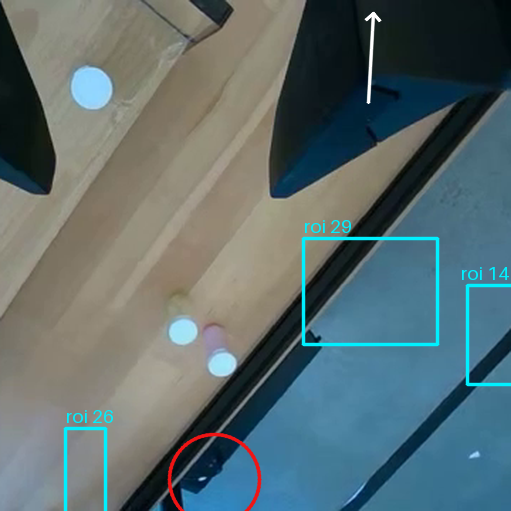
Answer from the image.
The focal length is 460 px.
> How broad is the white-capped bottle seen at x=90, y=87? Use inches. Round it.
1
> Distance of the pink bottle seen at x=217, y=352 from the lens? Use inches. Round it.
17
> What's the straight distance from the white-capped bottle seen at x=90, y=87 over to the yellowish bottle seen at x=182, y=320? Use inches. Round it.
8
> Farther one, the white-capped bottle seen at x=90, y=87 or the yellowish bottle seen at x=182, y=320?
yellowish bottle
